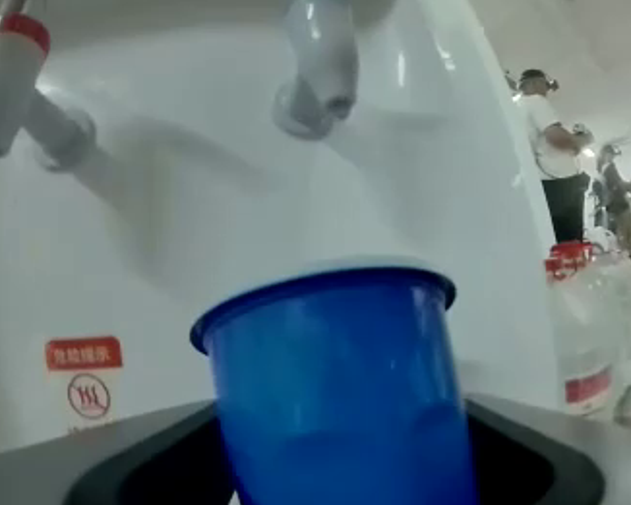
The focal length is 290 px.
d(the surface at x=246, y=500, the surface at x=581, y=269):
35 inches
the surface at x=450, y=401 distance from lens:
3 inches
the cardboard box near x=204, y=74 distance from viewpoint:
No cardboard box in view
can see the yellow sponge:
No
